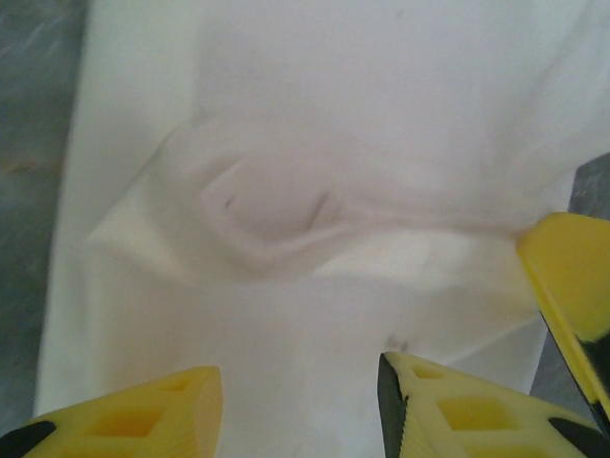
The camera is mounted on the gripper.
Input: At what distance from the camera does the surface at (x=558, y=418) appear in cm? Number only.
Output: 6.4
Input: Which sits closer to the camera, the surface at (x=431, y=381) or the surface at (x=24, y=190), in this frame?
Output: surface at (x=431, y=381)
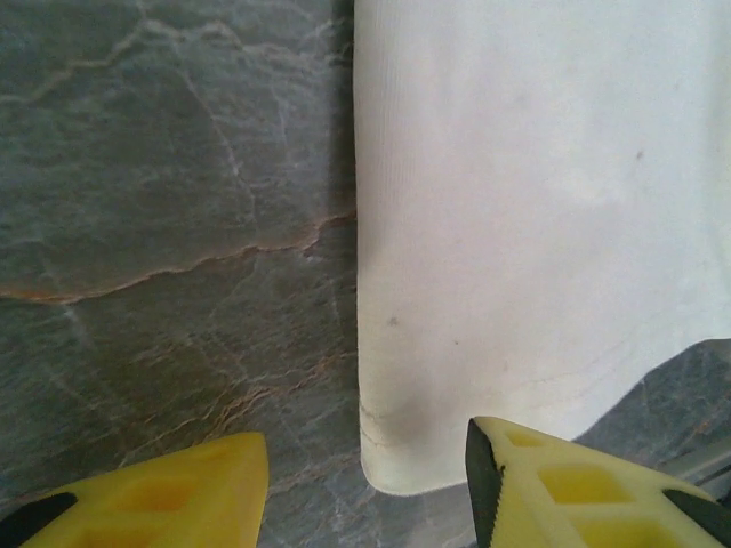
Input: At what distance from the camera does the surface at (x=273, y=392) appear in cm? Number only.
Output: 9.7
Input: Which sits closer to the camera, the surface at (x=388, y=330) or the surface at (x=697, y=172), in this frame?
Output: surface at (x=388, y=330)
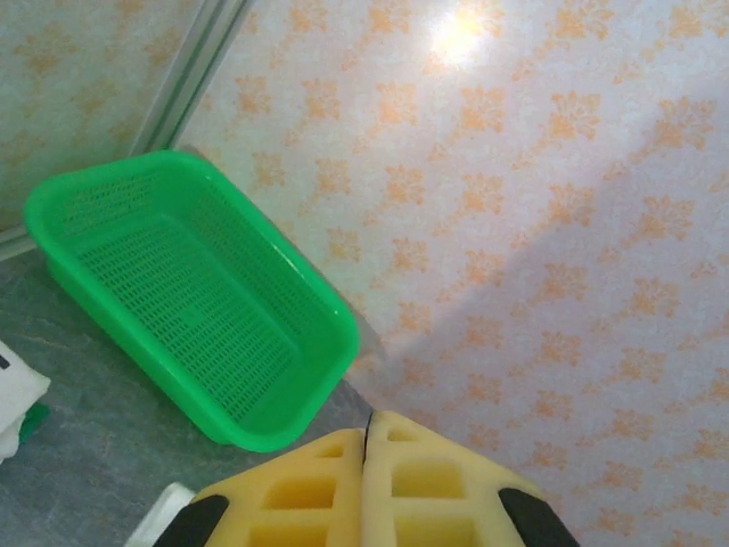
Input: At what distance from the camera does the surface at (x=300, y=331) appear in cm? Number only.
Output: 65.2
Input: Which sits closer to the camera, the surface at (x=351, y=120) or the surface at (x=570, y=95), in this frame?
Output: surface at (x=570, y=95)
